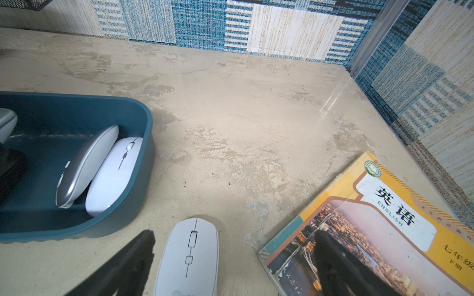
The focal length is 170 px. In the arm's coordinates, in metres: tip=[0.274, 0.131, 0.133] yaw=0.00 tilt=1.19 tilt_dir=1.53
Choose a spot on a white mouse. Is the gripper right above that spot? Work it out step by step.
White mouse: pixel (186, 275)
Going straight down, the gripper lands at: (224, 271)
Error right in the image ≈ -0.036 m
Error up in the image ≈ -0.007 m
Image right, in the arm's axes = (cos(yaw), sin(yaw)) = (cos(0.00), sin(0.00)) = (1.000, 0.000)
Image up, in the arm's axes = (-sin(yaw), cos(yaw)) = (0.000, 1.000)
Move = error right × image right + error up × image up = -0.036 × (1.000, 0.000) + (-0.007) × (0.000, 1.000) = (-0.036, -0.007) m
New position = tip + move = (0.274, 0.131) + (-0.036, -0.007) = (0.238, 0.124) m
Distance to move = √((-0.036)² + (-0.007)²) = 0.037 m
Lined up (within 0.02 m)? 0.037 ≥ 0.02, so no
